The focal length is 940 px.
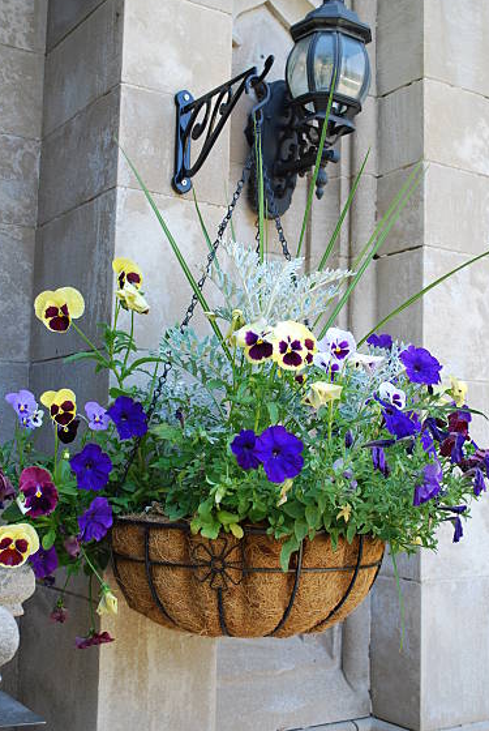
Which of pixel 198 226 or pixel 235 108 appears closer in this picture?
pixel 198 226

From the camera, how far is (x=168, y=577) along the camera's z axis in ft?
5.31

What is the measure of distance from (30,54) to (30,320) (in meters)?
0.69

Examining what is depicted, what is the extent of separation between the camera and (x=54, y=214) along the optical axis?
2.32m

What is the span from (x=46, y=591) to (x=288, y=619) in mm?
820

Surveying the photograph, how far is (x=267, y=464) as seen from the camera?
142cm

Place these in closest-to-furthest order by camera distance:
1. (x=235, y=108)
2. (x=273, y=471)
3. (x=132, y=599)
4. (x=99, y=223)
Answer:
1. (x=273, y=471)
2. (x=132, y=599)
3. (x=99, y=223)
4. (x=235, y=108)

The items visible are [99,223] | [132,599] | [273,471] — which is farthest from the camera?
[99,223]

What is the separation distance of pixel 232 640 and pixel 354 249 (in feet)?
3.82

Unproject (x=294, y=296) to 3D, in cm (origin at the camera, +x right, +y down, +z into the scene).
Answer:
(9, -12, 164)

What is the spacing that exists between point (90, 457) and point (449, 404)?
0.67 metres

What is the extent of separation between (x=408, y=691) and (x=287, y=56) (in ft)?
5.87

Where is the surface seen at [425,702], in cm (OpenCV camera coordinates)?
(48, 90, 249)

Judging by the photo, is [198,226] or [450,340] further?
[450,340]

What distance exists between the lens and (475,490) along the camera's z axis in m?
1.65

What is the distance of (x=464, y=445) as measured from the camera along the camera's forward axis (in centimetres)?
175

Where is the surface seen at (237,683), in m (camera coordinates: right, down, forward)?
(-0.02, 0.84, 2.48)

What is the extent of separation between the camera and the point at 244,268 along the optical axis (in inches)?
65.0

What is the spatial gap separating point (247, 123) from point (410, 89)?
521 millimetres

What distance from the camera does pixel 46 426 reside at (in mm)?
2273

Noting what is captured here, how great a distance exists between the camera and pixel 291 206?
2.73 m

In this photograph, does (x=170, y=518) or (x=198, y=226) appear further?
(x=198, y=226)

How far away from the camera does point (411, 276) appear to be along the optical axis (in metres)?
2.63
